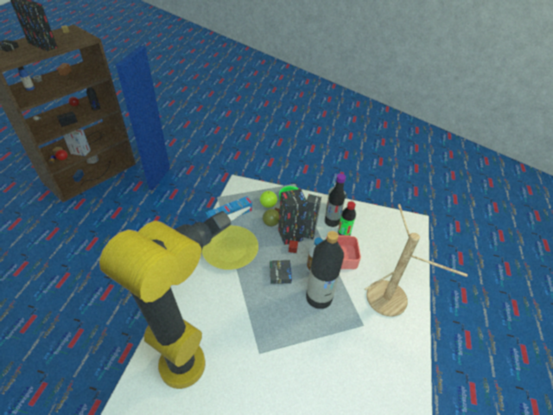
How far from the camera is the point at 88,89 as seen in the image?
90.97 inches

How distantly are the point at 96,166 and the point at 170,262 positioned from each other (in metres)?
2.294

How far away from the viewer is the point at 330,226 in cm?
147.2

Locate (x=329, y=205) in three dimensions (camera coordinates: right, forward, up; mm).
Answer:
(195, 1406, 8)

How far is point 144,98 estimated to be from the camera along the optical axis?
2219mm

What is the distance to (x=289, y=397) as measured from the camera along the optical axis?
1030 millimetres

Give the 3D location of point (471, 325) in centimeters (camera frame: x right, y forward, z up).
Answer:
(99.6, 195.6, -60.3)

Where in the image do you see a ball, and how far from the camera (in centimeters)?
[270, 218], 141.3 centimeters

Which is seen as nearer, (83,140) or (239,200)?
(239,200)

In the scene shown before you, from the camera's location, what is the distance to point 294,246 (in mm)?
1355

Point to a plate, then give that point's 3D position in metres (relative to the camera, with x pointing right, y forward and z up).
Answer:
(232, 248), at (-0.160, 1.373, -0.147)

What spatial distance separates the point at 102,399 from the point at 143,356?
0.772 metres

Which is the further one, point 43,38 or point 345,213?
point 43,38

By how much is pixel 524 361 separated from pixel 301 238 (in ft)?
4.379

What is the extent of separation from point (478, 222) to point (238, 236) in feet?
5.887

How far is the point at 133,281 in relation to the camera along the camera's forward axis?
659mm

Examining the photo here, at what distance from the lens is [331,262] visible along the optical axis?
1.052m

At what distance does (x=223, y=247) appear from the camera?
137.4 cm

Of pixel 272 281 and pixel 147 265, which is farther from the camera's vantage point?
pixel 272 281

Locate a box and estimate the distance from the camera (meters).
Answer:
[312,215], 1.335 meters
